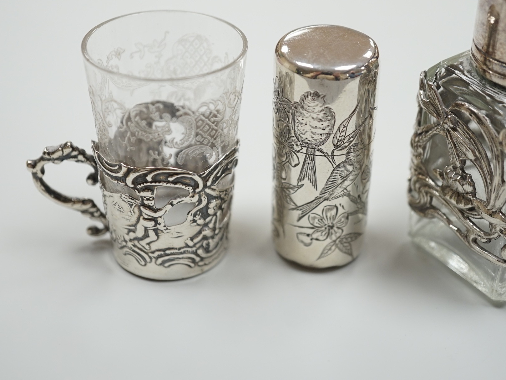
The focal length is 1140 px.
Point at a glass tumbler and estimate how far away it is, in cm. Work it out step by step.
Pixel: (160, 139)
Edge pixels: (154, 278), (166, 10)
Apparent size = √((166 − 154)² + (278 − 10)²) = 268 px
Physical size ≈ 6.3 cm
Distance = focal length × physical size / apparent size = 1140 × 6.3 / 268 = 26.8 cm
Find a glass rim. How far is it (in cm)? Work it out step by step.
Pixel: (169, 79)
Edge pixels: (80, 48), (248, 46)
Apparent size = √((248 − 80)² + (48 − 46)²) = 168 px
Physical size ≈ 3.8 cm
Distance = focal length × physical size / apparent size = 1140 × 3.8 / 168 = 25.8 cm
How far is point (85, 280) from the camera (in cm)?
27.6
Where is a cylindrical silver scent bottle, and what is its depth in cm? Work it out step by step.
Pixel: (322, 143)
Edge pixels: (315, 265), (328, 26)
Apparent size = √((328 − 315)² + (265 − 26)²) = 239 px
Physical size ≈ 5.4 cm
Distance = focal length × physical size / apparent size = 1140 × 5.4 / 239 = 25.8 cm
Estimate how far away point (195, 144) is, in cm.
26.8
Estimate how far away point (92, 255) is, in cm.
28.4
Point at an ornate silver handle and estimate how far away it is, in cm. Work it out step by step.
Pixel: (63, 198)
Edge pixels: (44, 148), (105, 232)
Apparent size = √((105 − 44)² + (232 − 148)²) = 104 px
Physical size ≈ 2.5 cm
Distance = focal length × physical size / apparent size = 1140 × 2.5 / 104 = 27.4 cm
